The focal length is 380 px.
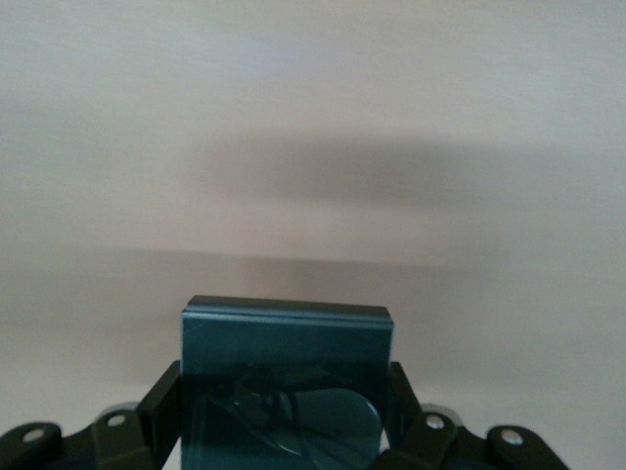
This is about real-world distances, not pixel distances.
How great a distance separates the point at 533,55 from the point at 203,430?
0.722 feet

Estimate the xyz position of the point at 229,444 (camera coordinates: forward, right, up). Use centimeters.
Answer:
(13.3, -2.9, -7.4)

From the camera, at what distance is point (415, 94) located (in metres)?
0.188

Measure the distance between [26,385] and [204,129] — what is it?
0.189 meters

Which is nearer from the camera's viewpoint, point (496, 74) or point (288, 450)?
point (288, 450)

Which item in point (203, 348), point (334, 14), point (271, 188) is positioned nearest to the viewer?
point (203, 348)

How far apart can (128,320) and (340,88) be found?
17.2 centimetres

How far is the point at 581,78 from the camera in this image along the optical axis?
0.190 m

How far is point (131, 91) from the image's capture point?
0.178 metres

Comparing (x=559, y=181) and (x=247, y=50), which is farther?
(x=559, y=181)

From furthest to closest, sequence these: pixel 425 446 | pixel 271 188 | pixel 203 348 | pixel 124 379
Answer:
pixel 124 379 → pixel 271 188 → pixel 203 348 → pixel 425 446

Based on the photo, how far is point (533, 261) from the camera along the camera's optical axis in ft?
0.735

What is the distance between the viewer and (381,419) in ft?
0.437

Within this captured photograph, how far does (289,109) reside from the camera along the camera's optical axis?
186 millimetres

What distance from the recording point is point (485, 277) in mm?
225

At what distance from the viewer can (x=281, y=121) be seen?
188mm

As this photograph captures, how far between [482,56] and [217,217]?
154 millimetres

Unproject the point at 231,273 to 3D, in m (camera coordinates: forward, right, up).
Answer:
(0.213, -0.045, -0.021)

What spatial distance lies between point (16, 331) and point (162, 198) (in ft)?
0.389

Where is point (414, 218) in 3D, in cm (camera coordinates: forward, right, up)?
(20.9, 5.6, 0.9)

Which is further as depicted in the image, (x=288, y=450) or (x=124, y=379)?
(x=124, y=379)

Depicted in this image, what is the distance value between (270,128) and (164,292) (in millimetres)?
108

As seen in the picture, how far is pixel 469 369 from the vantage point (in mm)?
248
